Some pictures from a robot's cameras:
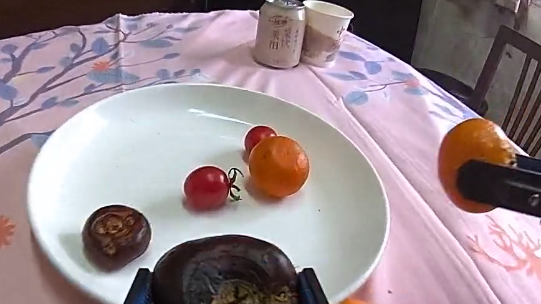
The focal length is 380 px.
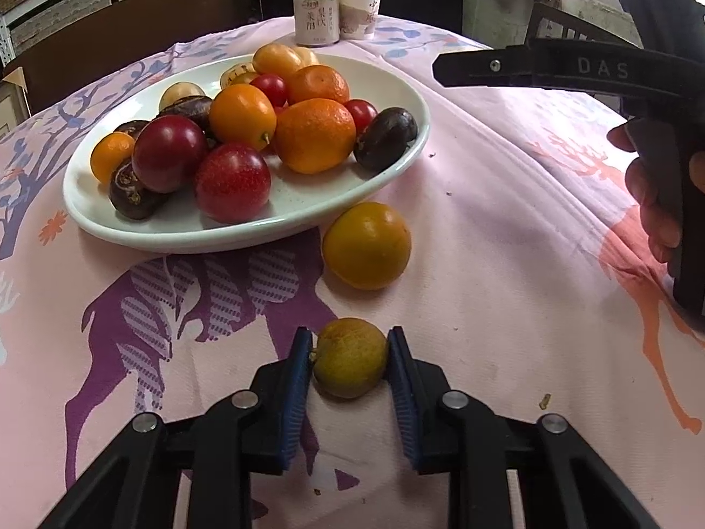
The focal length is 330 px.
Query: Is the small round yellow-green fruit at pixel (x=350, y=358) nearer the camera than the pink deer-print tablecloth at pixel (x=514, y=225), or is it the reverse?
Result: the small round yellow-green fruit
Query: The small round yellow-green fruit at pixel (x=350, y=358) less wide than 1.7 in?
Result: yep
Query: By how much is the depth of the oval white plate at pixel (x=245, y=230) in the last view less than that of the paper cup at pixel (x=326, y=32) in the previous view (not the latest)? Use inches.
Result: 14.3 in
